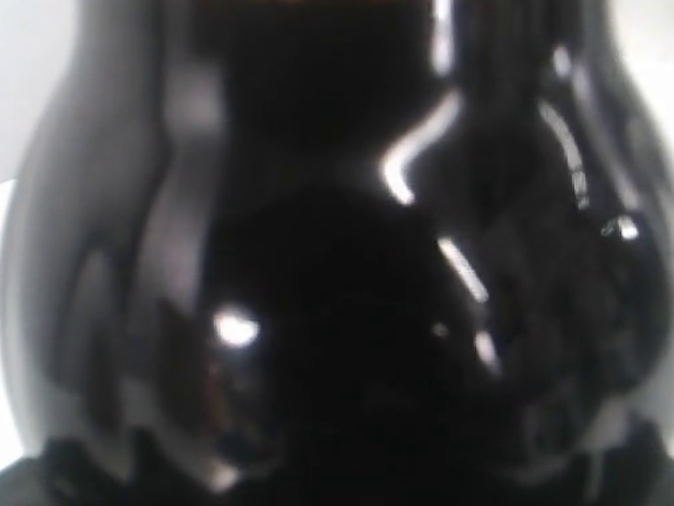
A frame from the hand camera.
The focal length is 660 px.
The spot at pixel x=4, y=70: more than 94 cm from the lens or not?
no

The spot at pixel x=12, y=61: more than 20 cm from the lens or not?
yes

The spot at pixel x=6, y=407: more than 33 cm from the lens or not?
no

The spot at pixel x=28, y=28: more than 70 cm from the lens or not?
no

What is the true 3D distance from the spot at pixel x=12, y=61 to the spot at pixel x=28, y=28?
About 2.3 cm apart.

